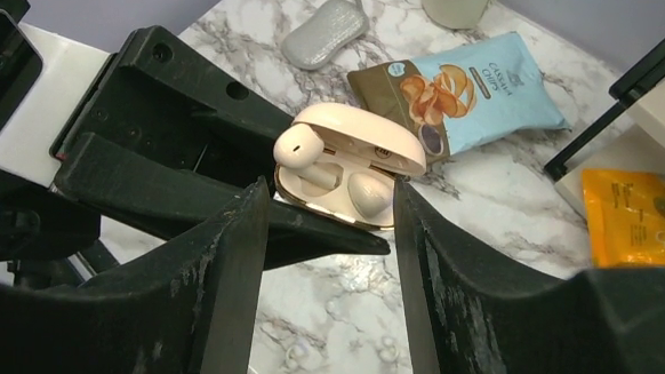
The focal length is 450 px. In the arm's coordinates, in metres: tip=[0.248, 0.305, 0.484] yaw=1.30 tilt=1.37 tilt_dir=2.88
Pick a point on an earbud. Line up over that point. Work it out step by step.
Earbud: pixel (297, 149)
Going straight down, the gripper lands at: (336, 213)
Error right in the picture ≈ -0.012 m
Error up in the picture ≈ 0.016 m
Picture right, in the arm's axes = (cos(yaw), sin(yaw)) = (cos(1.30), sin(1.30)) = (0.267, 0.964)
Picture up, in the arm's axes = (-sin(yaw), cos(yaw)) = (-0.964, 0.267)
Move = error right × picture right + error up × picture up = -0.012 × (0.267, 0.964) + 0.016 × (-0.964, 0.267) = (-0.019, -0.007) m
Goal = tip + move = (0.248, 0.305) + (-0.019, -0.007) = (0.229, 0.298) m
Distance to move = √((-0.019)² + (-0.007)²) = 0.02025 m
Lined up to begin with (within 0.02 m)? 0.02025 ≥ 0.02, so no
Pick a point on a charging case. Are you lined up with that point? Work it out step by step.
Charging case: pixel (363, 143)
Going straight down, the gripper lands at: (336, 213)
Error right in the picture ≈ 0.012 m
Error up in the picture ≈ 0.020 m
Picture right, in the arm's axes = (cos(yaw), sin(yaw)) = (cos(1.30), sin(1.30)) = (0.267, 0.964)
Picture up, in the arm's axes = (-sin(yaw), cos(yaw)) = (-0.964, 0.267)
Move = error right × picture right + error up × picture up = 0.012 × (0.267, 0.964) + 0.020 × (-0.964, 0.267) = (-0.016, 0.017) m
Goal = tip + move = (0.248, 0.305) + (-0.016, 0.017) = (0.232, 0.322) m
Distance to move = √((-0.016)² + 0.017²) = 0.023 m
Lined up (within 0.02 m)? 0.023 ≥ 0.02, so no
